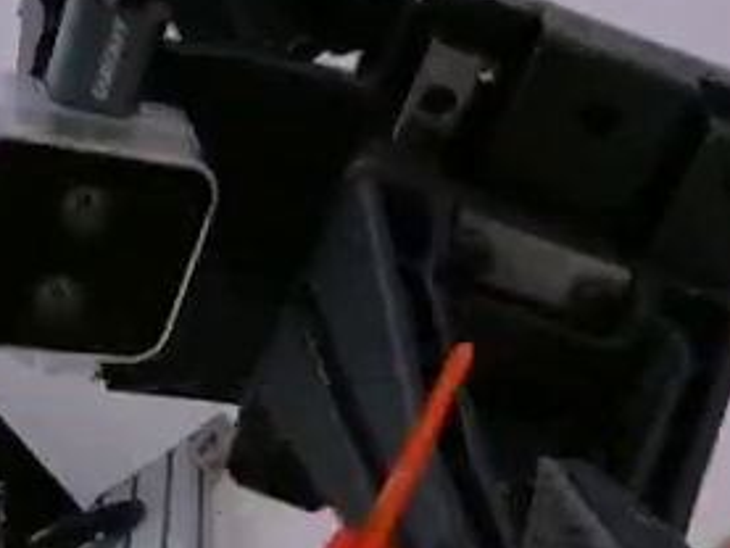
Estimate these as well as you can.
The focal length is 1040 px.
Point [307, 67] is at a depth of 185 mm.
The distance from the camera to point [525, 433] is 163 mm.
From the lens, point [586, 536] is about 85 mm away.
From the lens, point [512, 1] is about 166 mm away.
